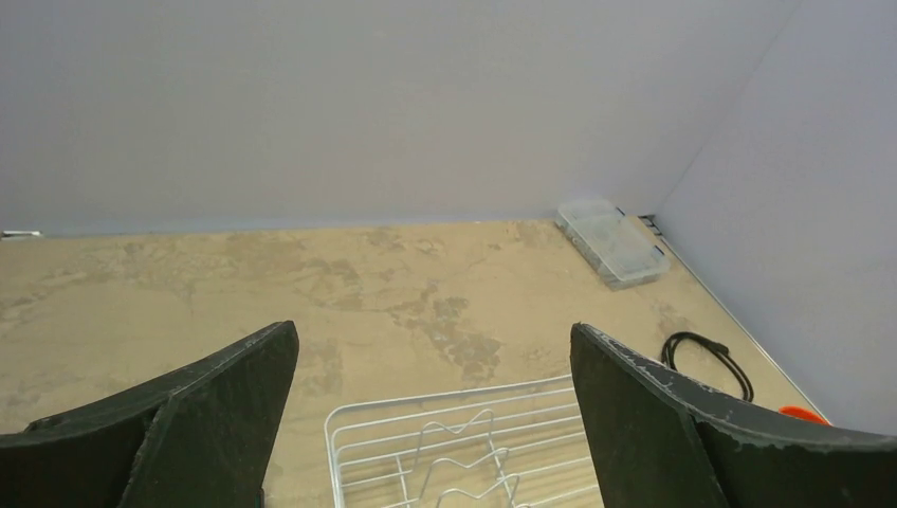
Operator: In this wrist-cam shot, is the rack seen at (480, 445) on the left or the right side of the fingers? Use a full sentence.
Robot: For alignment with the rack, the direction of travel is right.
Operator: What's the along-axis gap between the gripper tips and the rack? A rough figure will do. Use a full sentence.
Robot: Depth-wise, along the approach, the rack lies in front of the fingers by 0.12 m.
